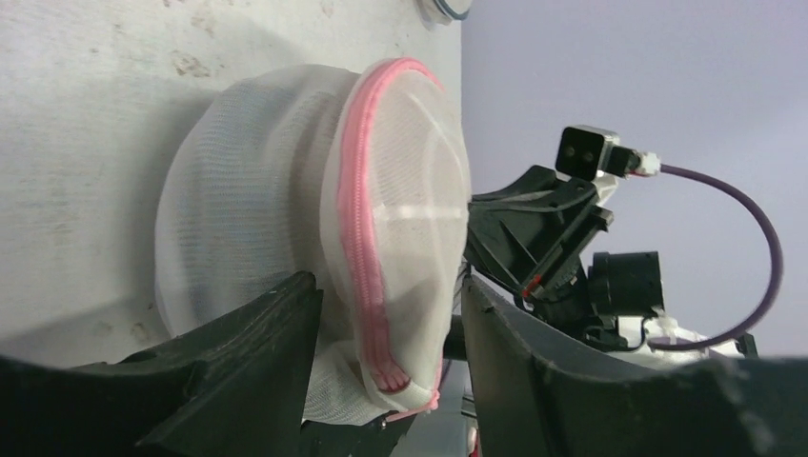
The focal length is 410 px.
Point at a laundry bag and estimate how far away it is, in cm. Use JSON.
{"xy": [318, 185], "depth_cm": 14.3}
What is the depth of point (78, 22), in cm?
14.5
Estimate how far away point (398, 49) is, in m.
0.449
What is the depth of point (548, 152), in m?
0.778
